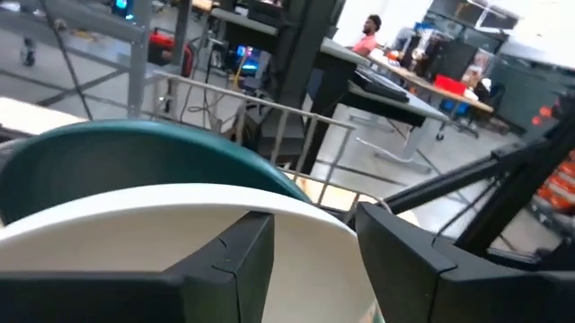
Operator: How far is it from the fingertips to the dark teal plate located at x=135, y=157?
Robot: approx. 98 mm
